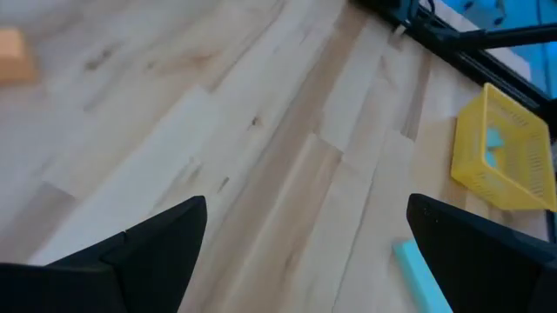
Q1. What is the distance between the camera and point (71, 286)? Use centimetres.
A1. It's about 4.8 cm away.

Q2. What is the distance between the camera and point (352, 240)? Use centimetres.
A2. It's about 27.9 cm away.

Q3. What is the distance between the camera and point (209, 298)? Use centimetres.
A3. It's about 21.5 cm away.

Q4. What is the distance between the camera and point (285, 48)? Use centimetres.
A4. It's about 36.0 cm away.

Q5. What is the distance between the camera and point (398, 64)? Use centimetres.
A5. It's about 43.3 cm away.

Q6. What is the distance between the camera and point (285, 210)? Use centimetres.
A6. It's about 26.7 cm away.

